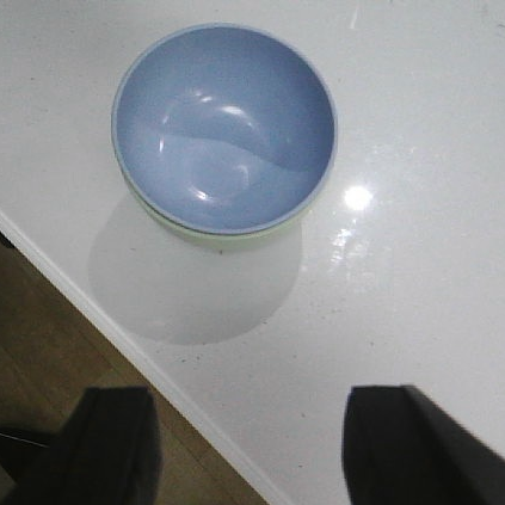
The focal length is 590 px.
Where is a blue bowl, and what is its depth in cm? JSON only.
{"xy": [223, 114], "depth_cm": 41.2}
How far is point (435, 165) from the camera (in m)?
0.430
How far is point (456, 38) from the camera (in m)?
0.479
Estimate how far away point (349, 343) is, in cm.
37.6
